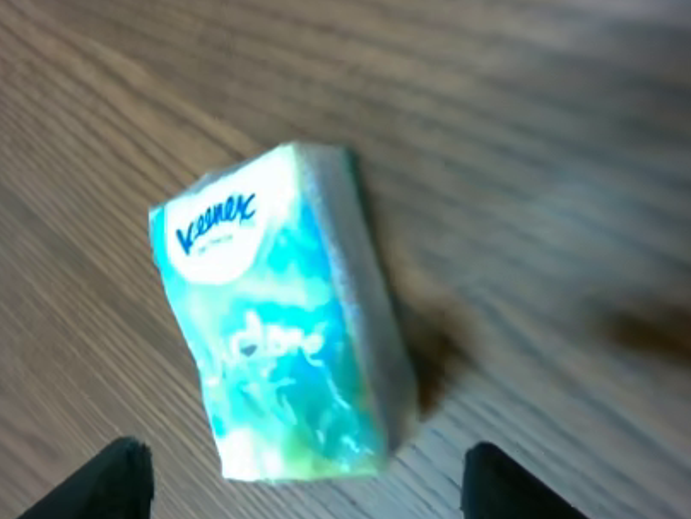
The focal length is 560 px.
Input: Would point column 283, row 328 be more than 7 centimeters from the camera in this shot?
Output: Yes.
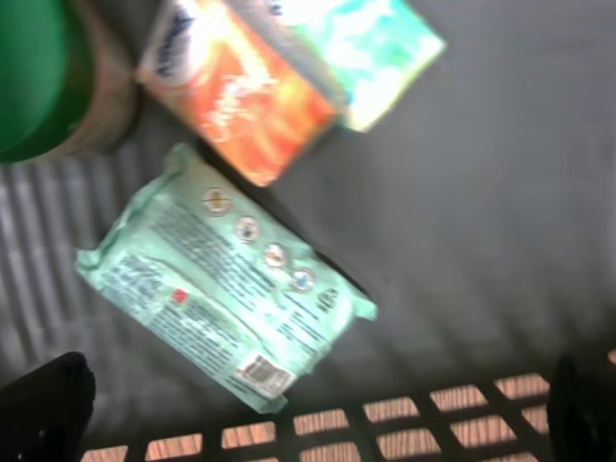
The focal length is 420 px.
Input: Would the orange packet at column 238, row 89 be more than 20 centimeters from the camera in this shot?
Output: No.
